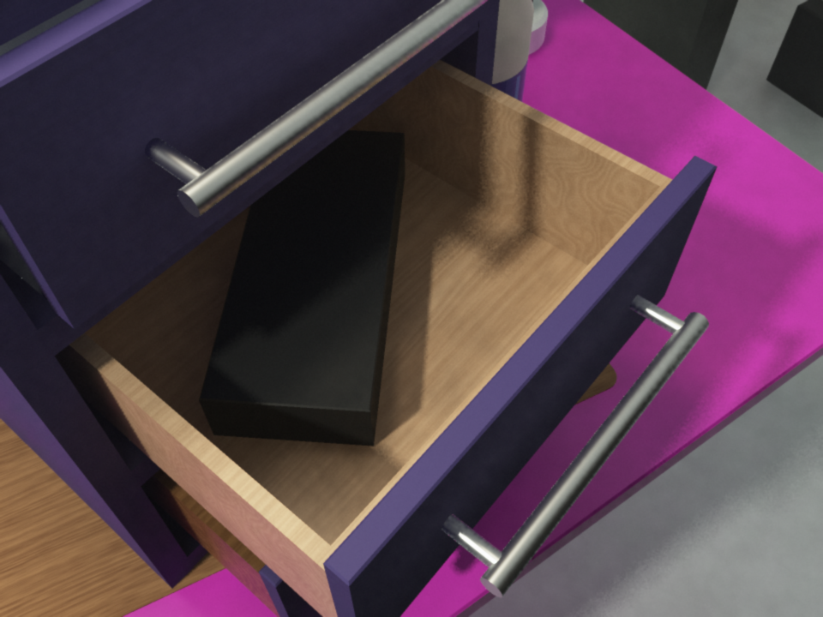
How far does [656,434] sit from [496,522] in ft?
0.439

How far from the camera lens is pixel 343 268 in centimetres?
43.4

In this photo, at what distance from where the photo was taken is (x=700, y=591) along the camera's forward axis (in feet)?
4.269

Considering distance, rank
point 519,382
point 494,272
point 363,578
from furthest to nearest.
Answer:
point 494,272 > point 519,382 > point 363,578

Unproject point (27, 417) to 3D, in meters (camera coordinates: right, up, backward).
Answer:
(-0.180, -0.051, -0.384)

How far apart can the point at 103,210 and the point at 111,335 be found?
7.29 inches

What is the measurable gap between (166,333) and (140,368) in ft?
0.083

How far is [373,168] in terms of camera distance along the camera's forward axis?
47.8cm

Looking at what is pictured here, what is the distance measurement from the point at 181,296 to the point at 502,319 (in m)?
0.185

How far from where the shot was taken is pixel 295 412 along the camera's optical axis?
0.391 meters

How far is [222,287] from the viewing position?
0.474 m

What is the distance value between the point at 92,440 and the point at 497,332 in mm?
215

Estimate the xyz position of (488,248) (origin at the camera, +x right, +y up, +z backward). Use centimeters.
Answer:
(4.6, 3.6, -49.1)

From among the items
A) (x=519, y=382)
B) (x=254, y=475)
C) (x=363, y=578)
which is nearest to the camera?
(x=363, y=578)

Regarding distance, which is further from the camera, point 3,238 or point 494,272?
point 494,272

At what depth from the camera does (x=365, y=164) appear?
1.577ft

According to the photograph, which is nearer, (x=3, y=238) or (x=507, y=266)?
(x=3, y=238)

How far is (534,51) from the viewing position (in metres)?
0.838

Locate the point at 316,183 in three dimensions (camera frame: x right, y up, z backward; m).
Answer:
(-0.055, 0.072, -0.471)

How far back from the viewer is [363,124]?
0.544 m

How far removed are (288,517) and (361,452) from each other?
108 mm

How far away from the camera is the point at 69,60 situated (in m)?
0.244
